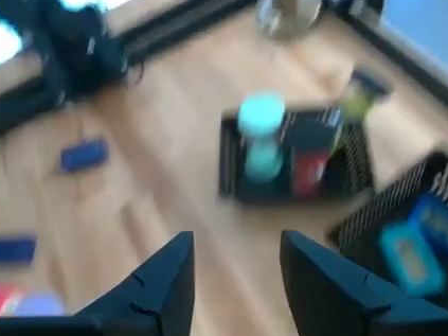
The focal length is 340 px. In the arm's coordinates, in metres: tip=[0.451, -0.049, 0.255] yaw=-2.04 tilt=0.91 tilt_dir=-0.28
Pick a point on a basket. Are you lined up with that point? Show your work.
Basket: pixel (283, 192)
Where the gripper would land if lowered vertically: (288, 334)
Gap right in the picture ≈ 0.011 m
Gap up in the picture ≈ 0.144 m
Picture right, in the arm's axes = (cos(yaw), sin(yaw)) = (cos(-2.04), sin(-2.04)) = (-0.452, -0.892)
Picture up, in the arm's axes = (-sin(yaw), cos(yaw)) = (0.892, -0.452)
Move = gap right × picture right + gap up × picture up = 0.011 × (-0.452, -0.892) + 0.144 × (0.892, -0.452) = (0.123, -0.075) m
Goal = tip + move = (0.451, -0.049) + (0.123, -0.075) = (0.574, -0.124) m
Distance to move = √(0.123² + (-0.075)²) = 0.144 m
Lined up (within 0.02 m)? 0.144 ≥ 0.02, so no
